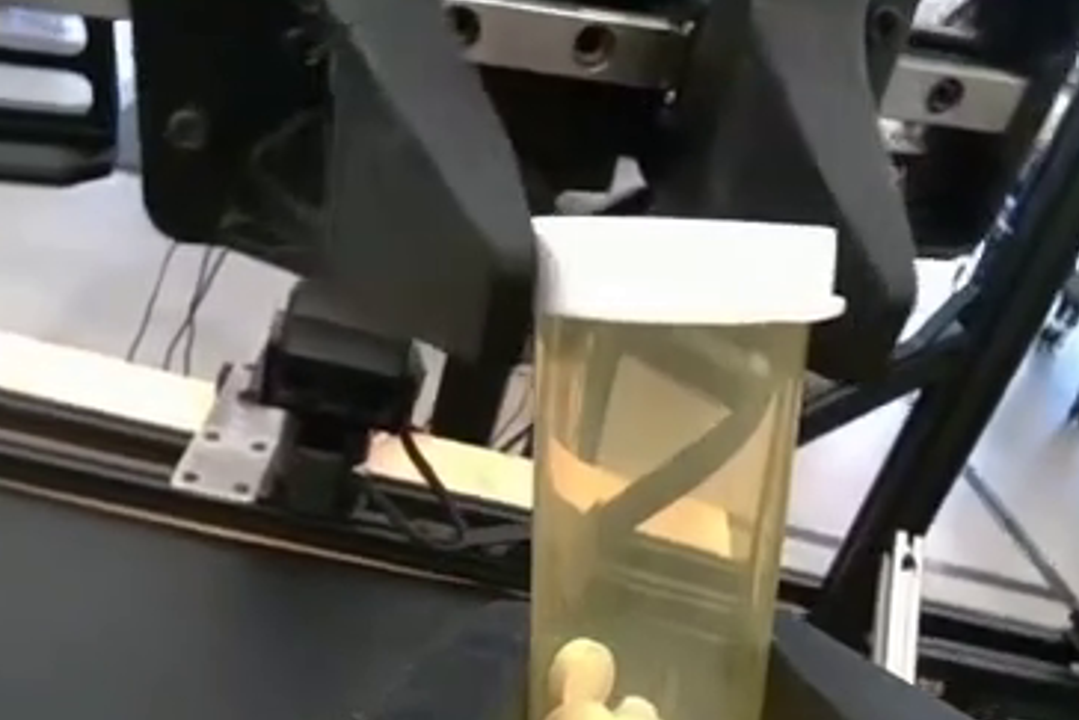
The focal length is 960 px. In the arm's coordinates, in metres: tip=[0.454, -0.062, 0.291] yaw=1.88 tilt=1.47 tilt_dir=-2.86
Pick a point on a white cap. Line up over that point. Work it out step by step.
White cap: at (632, 271)
Spot straight below the gripper: (626, 659)
Gap right in the image: about -0.015 m
Gap up in the image: about -0.010 m (measured parallel to the ground, though from here the point appears above the landing spot)
Image right, in the arm's axes = (cos(yaw), sin(yaw)) = (cos(1.88), sin(1.88)) = (-0.304, 0.953)
Image up, in the arm's axes = (-sin(yaw), cos(yaw)) = (-0.953, -0.304)
Move = gap right * image right + gap up * image up = -0.015 * (-0.304, 0.953) + (-0.010) * (-0.953, -0.304) = (0.014, -0.011) m
Target = tip + move = (0.454, -0.062) + (0.014, -0.011) = (0.468, -0.073) m
Length of the move = sqrt(0.014^2 + (-0.011)^2) = 0.018 m
Lined up before the move (within 0.02 m)? 0.018 < 0.02, so yes
